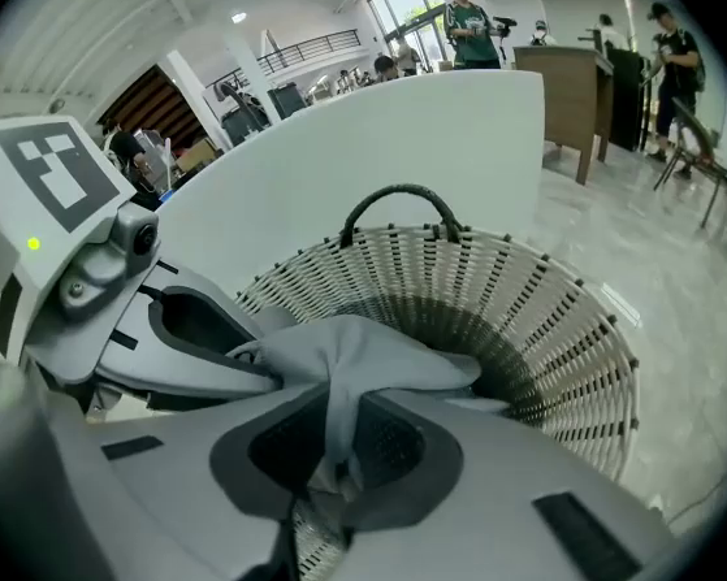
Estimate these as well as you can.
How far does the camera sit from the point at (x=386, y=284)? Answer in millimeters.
307 mm
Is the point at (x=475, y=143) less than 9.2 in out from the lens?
nope
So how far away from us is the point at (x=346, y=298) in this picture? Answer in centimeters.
33.2 cm
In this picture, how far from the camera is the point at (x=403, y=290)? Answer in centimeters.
30.8 cm
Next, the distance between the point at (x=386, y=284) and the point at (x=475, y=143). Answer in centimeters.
61.0 cm
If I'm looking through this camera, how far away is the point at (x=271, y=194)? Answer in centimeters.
71.8 cm
